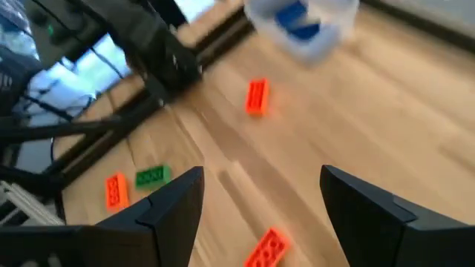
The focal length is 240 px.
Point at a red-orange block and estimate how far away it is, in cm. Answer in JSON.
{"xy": [257, 93], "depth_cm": 43.6}
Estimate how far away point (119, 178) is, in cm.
46.5
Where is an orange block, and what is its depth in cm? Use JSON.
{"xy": [116, 182], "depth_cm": 46.2}
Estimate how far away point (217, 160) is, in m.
0.432
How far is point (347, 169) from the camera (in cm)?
34.7
